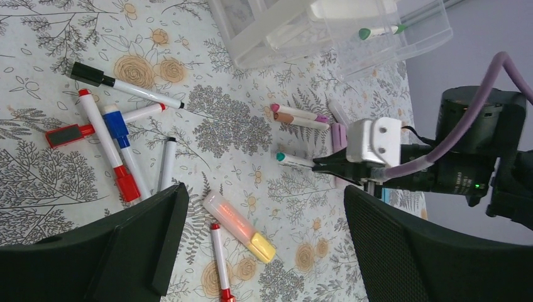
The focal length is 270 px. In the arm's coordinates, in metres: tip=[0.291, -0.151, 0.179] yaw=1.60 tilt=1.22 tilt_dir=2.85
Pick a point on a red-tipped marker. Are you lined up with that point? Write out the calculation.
Red-tipped marker: at (220, 263)
Going straight down, the gripper lands at: (156, 200)
Error right in the image ≈ 0.073 m
Error up in the image ≈ -0.066 m
Image right, in the arm's axes = (cos(yaw), sin(yaw)) = (cos(1.60), sin(1.60)) = (-0.029, 1.000)
Image up, in the arm's axes = (-sin(yaw), cos(yaw)) = (-1.000, -0.029)
Move = error right × image right + error up × image up = 0.073 × (-0.029, 1.000) + (-0.066) × (-1.000, -0.029) = (0.064, 0.075) m
Target = tip + move = (0.291, -0.151) + (0.064, 0.075) = (0.355, -0.076) m
Length of the move = √(0.064² + 0.075²) = 0.099 m
Lined up (within 0.02 m)? 0.099 ≥ 0.02, so no
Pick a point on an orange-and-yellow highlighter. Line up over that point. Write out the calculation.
Orange-and-yellow highlighter: at (239, 226)
Going straight down, the gripper lands at: (156, 200)
Error right in the image ≈ 0.092 m
Error up in the image ≈ -0.026 m
Image right, in the arm's axes = (cos(yaw), sin(yaw)) = (cos(1.60), sin(1.60)) = (-0.029, 1.000)
Image up, in the arm's axes = (-sin(yaw), cos(yaw)) = (-1.000, -0.029)
Move = error right × image right + error up × image up = 0.092 × (-0.029, 1.000) + (-0.026) × (-1.000, -0.029) = (0.023, 0.093) m
Target = tip + move = (0.291, -0.151) + (0.023, 0.093) = (0.314, -0.058) m
Length of the move = √(0.023² + 0.093²) = 0.096 m
Lined up before the move (within 0.02 m)? 0.096 ≥ 0.02, so no
